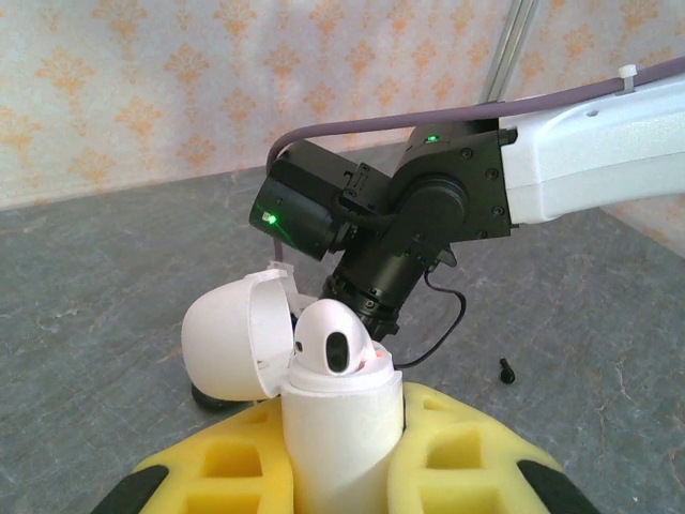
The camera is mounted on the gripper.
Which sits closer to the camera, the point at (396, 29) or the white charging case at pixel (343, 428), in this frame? white charging case at pixel (343, 428)
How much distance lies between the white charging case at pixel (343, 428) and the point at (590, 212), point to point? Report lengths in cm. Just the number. 79.6
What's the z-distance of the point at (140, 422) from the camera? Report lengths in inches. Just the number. 13.9
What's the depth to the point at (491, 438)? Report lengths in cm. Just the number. 6.7
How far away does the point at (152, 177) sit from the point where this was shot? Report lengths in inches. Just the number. 24.8
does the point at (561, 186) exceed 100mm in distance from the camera yep
